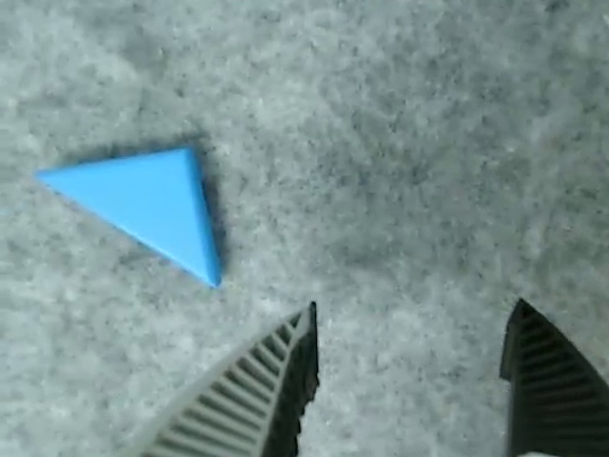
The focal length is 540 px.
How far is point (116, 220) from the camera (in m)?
0.13
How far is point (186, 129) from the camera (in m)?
0.13
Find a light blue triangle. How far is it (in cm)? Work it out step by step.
Location: (150, 201)
Edges: (126, 232), (177, 148)
Apparent span = sqrt((177 - 126)**2 + (232 - 148)**2) = 98 px
Physical span ~ 2.3 cm
Depth = focal length * physical span / apparent span = 540 * 2.3 / 98 = 12.7 cm
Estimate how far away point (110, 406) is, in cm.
14.4
